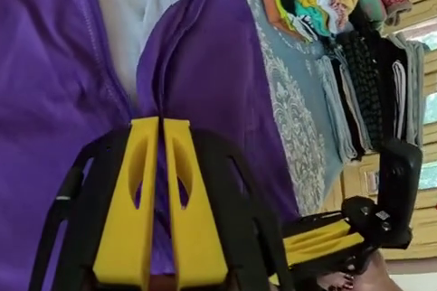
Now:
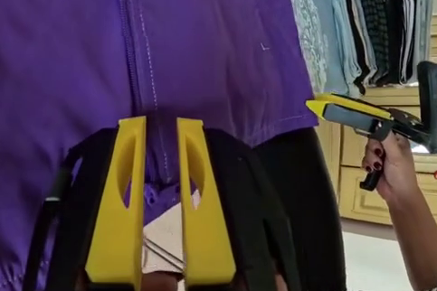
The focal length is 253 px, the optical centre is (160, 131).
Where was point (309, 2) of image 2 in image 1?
[304, 114]
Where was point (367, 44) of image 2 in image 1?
[361, 125]
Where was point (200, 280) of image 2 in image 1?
on the gripper
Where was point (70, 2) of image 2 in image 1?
out of view
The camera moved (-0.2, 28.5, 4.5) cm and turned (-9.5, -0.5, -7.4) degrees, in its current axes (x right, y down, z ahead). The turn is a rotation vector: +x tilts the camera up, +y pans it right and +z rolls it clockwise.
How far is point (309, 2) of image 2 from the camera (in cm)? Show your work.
Match in image 1: (304, 114)
Lens distortion: too large to triangulate
Depth by eye ≈ 63.8 cm
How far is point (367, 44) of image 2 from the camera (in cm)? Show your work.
Match in image 1: (361, 125)
Lens distortion: too large to triangulate
Depth by eye ≈ 76.7 cm
